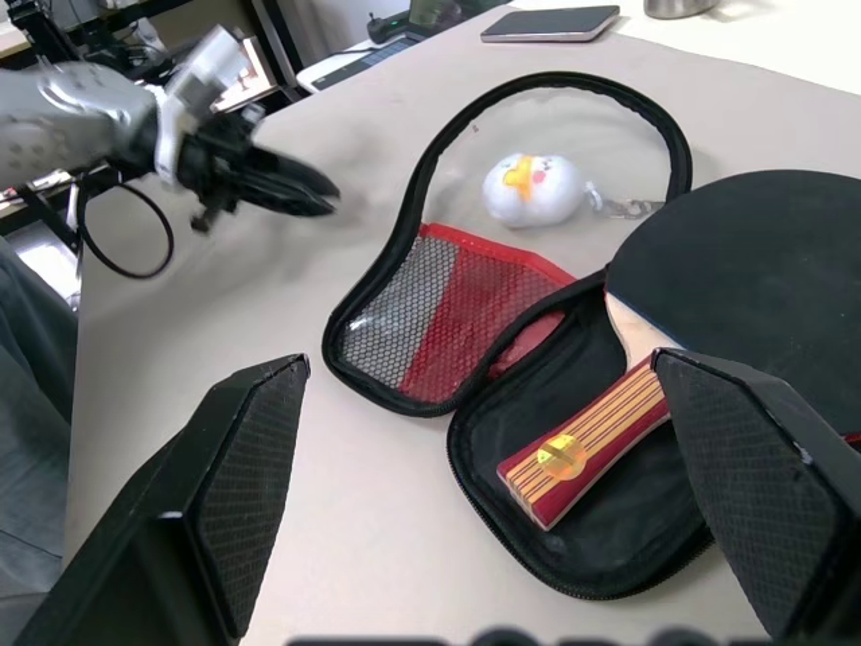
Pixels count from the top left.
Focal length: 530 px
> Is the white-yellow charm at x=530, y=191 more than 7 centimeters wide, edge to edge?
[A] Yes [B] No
[B]
